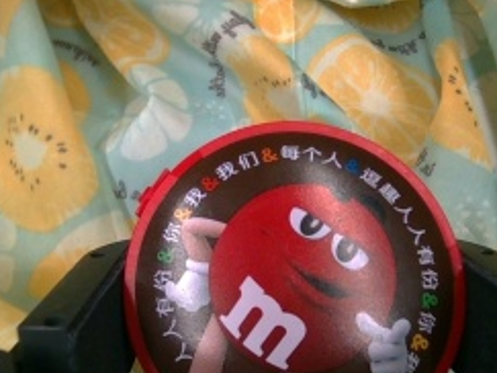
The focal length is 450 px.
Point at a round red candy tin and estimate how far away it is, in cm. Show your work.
Pixel: (293, 281)
Edge pixels: (127, 293), (463, 293)
Size in the image = 463 − 127 = 336 px
True size ≈ 6.3 cm
Distance = focal length × true size ÷ size in the image = 450 × 6.3 ÷ 336 = 8.4 cm
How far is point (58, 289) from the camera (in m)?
0.076
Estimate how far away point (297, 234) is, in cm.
8.3
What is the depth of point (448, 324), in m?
0.083
